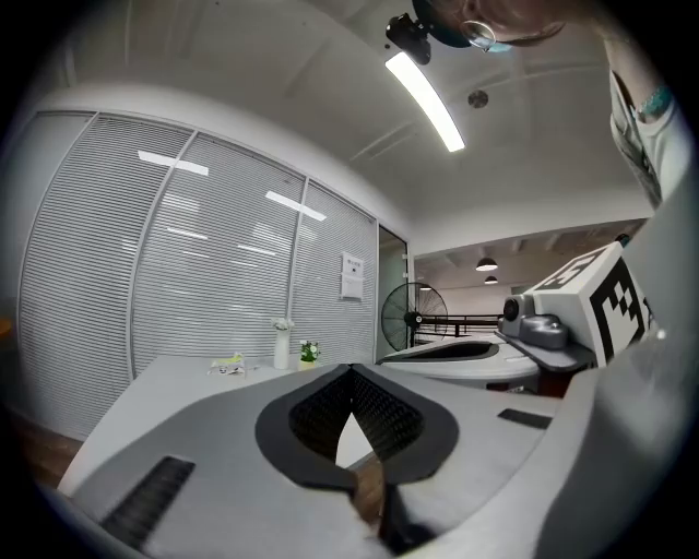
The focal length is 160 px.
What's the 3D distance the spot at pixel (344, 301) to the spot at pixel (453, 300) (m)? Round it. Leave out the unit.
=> 3.42
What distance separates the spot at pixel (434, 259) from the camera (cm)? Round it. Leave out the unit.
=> 305
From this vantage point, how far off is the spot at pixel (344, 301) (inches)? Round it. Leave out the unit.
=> 69
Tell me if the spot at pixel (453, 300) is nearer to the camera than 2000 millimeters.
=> No.
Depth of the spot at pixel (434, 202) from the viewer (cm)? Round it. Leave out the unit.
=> 275
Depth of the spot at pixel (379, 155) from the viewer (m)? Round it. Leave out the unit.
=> 2.42
